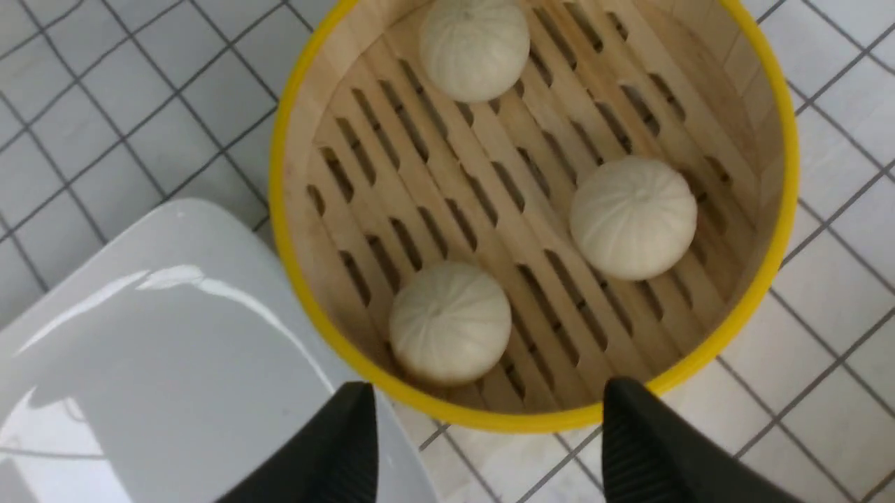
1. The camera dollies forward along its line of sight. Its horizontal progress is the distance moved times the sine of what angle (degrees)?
18
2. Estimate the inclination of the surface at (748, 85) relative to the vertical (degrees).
18
